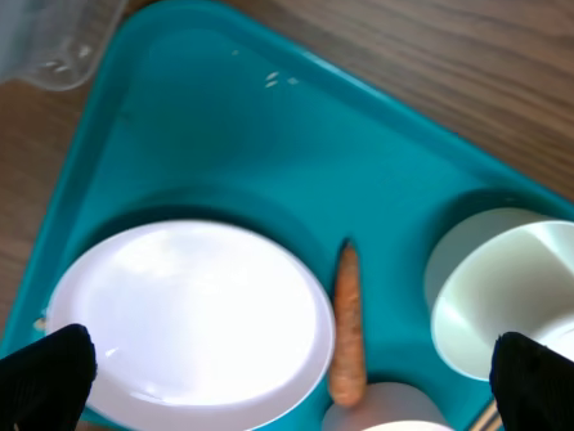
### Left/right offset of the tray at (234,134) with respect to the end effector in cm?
3.4 to the left

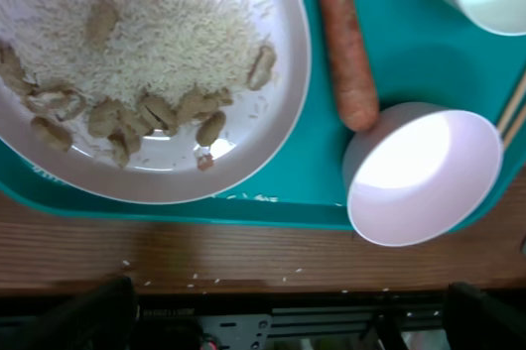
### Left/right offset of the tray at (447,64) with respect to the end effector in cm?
11.7 to the right

